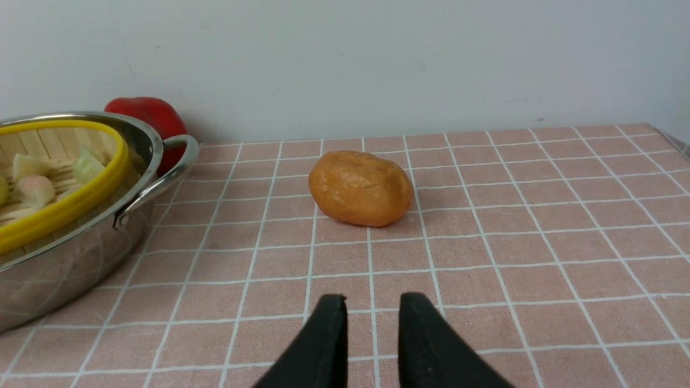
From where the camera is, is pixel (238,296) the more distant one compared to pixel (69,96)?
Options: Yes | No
No
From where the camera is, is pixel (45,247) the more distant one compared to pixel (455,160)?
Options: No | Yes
No
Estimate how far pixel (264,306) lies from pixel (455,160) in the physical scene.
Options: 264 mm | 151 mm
264 mm
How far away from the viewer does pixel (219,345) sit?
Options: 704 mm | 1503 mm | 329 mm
329 mm
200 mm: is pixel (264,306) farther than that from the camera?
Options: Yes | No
Yes
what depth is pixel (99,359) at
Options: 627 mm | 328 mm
328 mm
